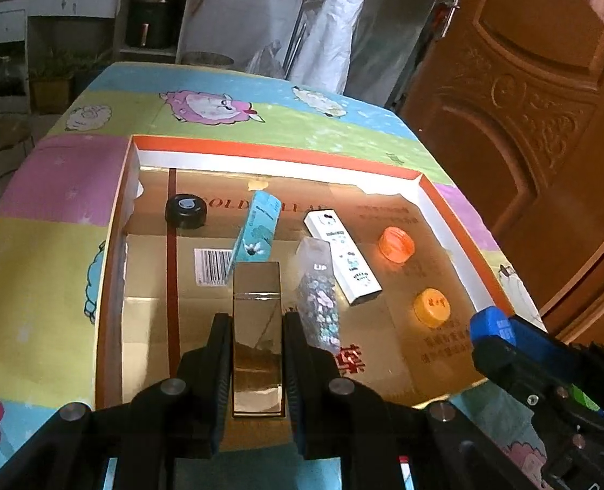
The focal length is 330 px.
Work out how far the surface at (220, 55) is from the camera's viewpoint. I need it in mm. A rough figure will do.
Approximately 1707 mm.

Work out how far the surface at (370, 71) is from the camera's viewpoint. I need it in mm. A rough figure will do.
Approximately 1434 mm.

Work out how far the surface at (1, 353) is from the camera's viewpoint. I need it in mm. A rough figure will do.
Approximately 115 mm.

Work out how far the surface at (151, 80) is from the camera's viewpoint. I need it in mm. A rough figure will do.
Approximately 398 mm.

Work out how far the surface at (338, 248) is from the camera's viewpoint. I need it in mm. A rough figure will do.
Approximately 238 mm.

